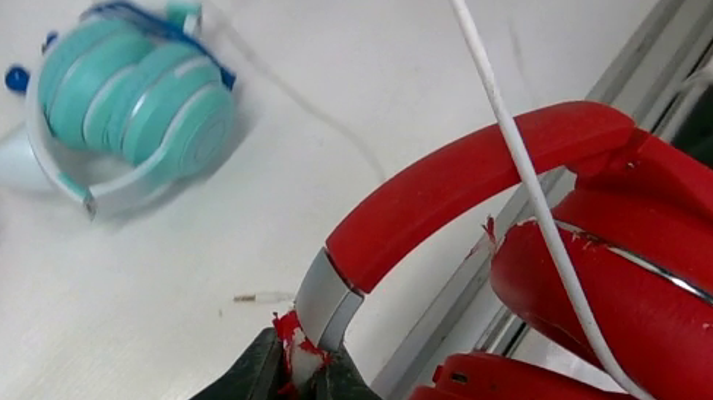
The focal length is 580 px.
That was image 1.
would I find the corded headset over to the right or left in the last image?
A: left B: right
A
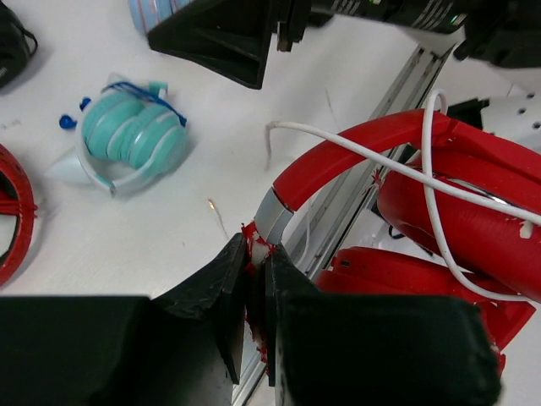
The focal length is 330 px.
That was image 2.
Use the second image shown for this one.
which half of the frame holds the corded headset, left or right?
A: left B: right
A
